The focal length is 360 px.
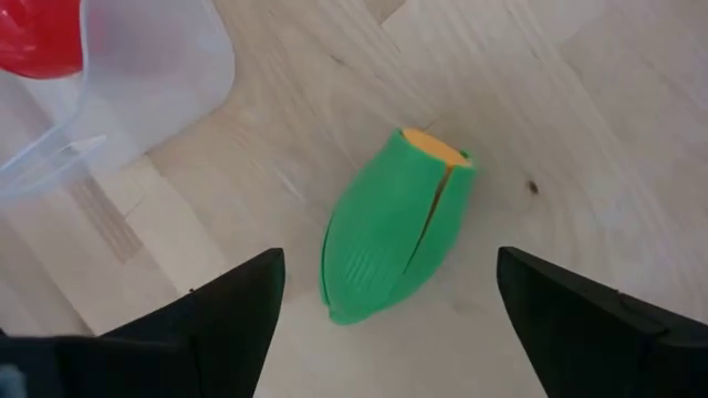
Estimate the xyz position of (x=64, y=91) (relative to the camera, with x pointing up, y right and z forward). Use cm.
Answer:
(6.3, -16.9, 20.4)

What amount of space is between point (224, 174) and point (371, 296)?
10.4 cm

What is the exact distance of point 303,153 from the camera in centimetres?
17.4

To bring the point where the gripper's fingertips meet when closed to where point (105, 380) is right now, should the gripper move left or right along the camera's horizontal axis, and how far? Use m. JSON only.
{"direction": "left", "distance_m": 0.040}

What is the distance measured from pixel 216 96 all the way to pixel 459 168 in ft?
0.415

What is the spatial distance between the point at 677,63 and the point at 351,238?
13.1 centimetres

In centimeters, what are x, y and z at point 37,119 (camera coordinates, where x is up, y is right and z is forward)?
(4.9, -19.4, 21.5)

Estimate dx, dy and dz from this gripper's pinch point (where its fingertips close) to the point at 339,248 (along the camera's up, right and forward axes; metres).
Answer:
(0.000, -0.017, 0.027)

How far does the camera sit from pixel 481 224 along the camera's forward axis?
159 millimetres

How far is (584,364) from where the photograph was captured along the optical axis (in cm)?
7.0

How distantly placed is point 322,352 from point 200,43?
175 mm

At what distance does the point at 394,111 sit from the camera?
0.513ft

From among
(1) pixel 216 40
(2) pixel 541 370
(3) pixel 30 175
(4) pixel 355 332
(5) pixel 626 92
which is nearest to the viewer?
(2) pixel 541 370

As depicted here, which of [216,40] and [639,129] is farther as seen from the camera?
[216,40]

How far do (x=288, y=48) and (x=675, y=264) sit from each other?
0.611ft

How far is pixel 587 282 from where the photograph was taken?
0.079 metres

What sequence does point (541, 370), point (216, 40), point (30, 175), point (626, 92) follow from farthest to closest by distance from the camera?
point (30, 175) → point (216, 40) → point (626, 92) → point (541, 370)

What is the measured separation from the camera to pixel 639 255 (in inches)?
5.66

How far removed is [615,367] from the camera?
0.206 ft

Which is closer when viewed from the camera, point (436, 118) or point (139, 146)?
point (436, 118)

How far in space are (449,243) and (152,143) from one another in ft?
0.553

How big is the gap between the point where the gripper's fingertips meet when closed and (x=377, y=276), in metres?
0.028

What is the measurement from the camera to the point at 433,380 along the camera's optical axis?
0.187m

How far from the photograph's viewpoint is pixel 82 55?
0.155m

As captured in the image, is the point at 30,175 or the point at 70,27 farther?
the point at 30,175

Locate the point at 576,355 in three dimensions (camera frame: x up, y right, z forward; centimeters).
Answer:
(-3.2, 4.5, 7.2)

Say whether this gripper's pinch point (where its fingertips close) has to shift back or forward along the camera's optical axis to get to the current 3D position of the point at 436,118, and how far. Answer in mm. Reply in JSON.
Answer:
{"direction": "forward", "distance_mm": 43}
